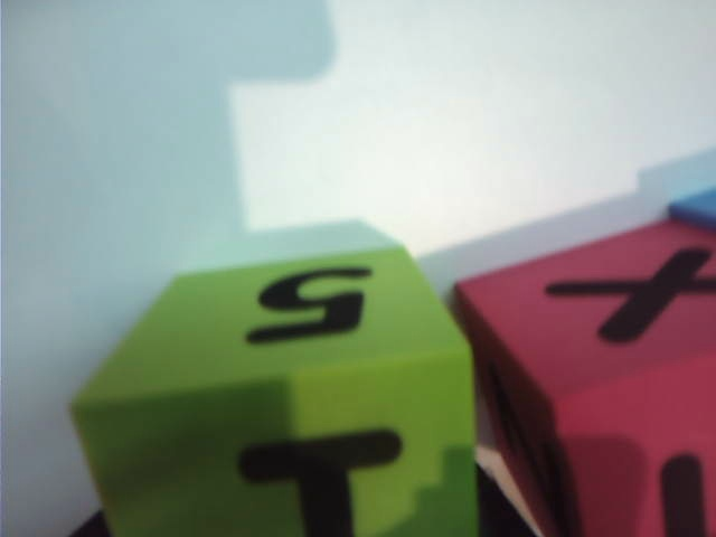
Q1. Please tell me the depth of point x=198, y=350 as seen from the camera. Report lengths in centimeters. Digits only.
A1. 7.2

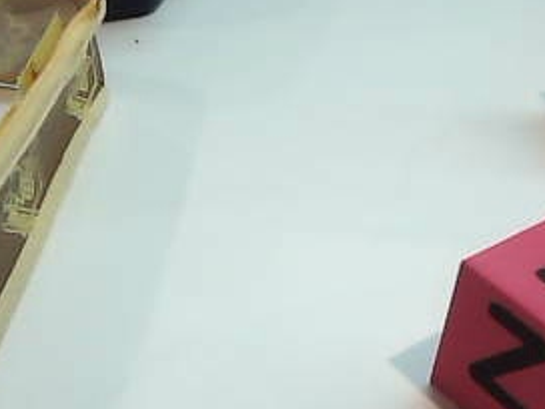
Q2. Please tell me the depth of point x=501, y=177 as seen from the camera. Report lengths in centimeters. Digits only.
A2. 37.1

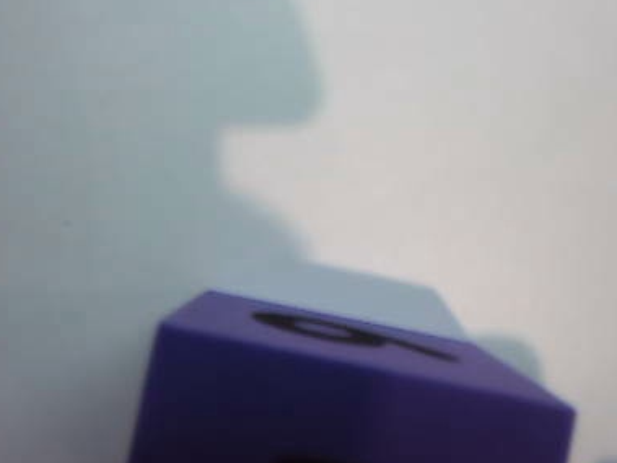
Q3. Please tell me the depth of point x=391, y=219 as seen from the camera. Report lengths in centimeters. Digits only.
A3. 13.4

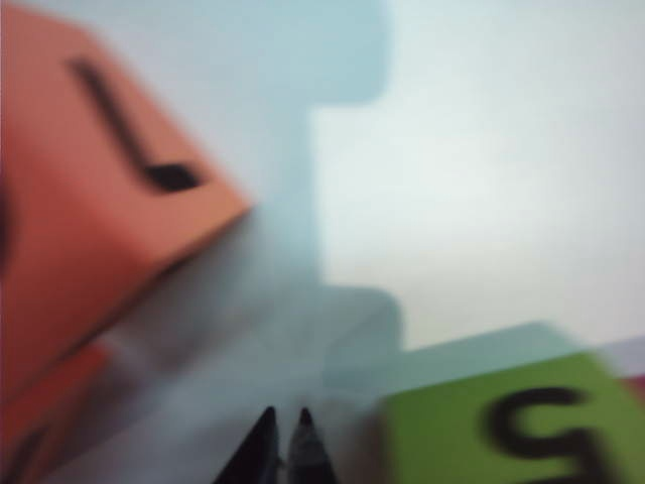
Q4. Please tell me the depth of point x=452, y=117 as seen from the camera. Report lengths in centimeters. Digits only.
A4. 9.6

